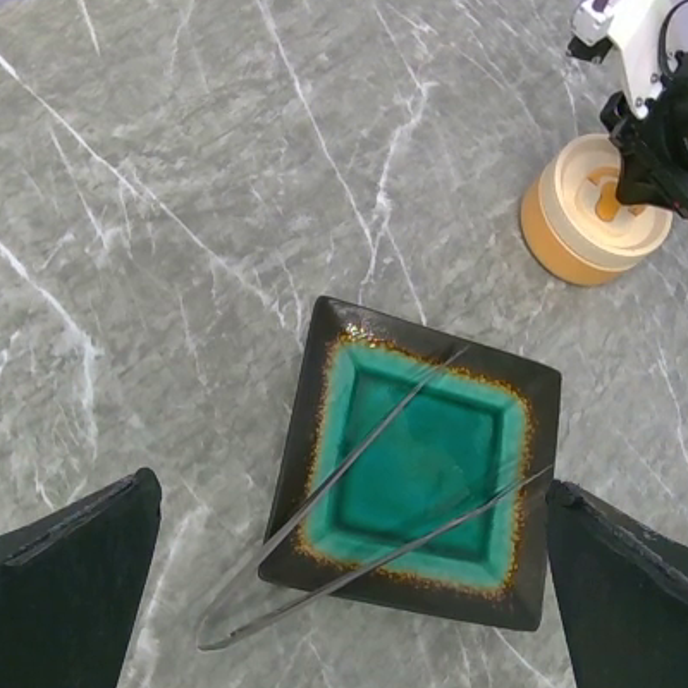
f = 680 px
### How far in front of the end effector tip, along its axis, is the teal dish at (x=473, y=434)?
about 9.3 in

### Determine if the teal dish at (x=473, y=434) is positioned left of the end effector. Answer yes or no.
no

